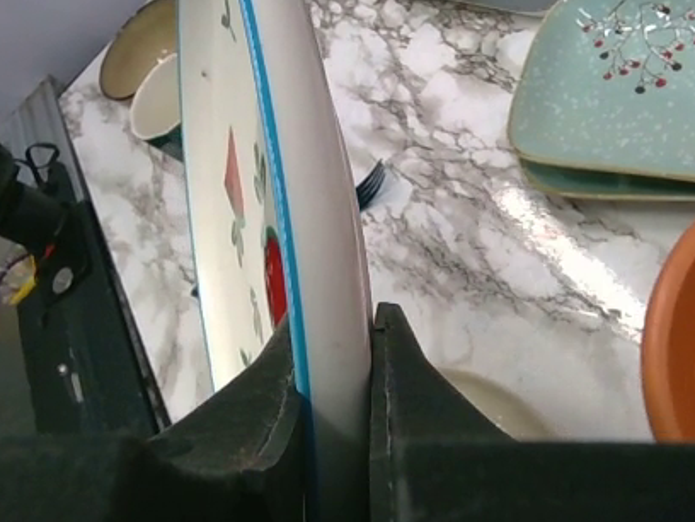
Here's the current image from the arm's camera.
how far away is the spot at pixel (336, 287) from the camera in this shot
3.9 inches
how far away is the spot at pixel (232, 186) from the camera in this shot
9.9 inches
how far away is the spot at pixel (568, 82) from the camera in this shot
16.9 inches
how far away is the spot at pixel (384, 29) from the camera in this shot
23.4 inches
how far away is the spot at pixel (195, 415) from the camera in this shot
3.5 inches
